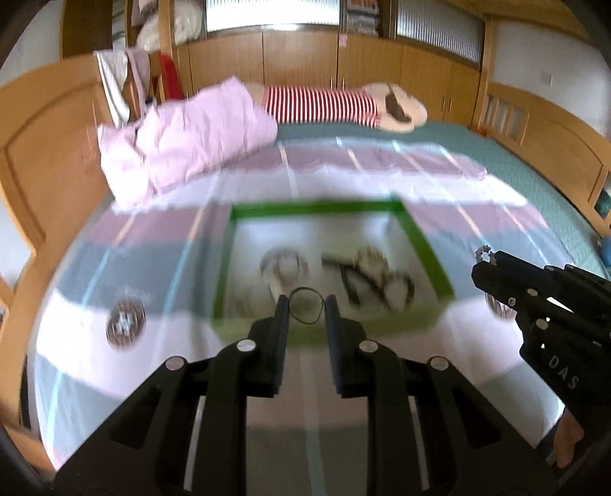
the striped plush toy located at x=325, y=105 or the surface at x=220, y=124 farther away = striped plush toy located at x=325, y=105
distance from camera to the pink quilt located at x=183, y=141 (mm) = 522
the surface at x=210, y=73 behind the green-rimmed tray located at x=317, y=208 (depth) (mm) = 528
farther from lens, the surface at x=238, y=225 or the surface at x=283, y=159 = surface at x=283, y=159
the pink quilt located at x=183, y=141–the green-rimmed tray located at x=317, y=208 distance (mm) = 431
